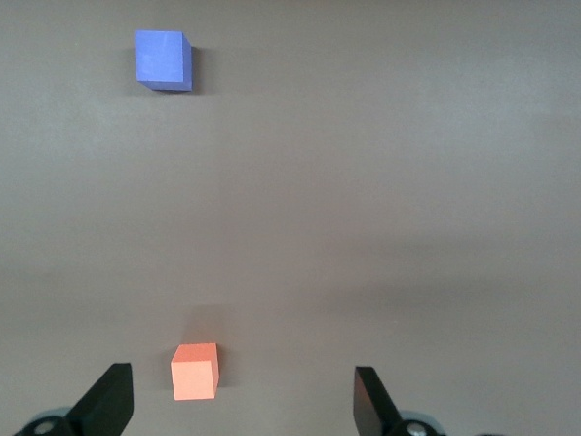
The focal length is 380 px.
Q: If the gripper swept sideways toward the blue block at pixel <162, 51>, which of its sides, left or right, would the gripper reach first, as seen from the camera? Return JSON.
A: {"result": "right"}
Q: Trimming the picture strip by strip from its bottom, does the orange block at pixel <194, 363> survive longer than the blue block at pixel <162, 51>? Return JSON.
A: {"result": "no"}
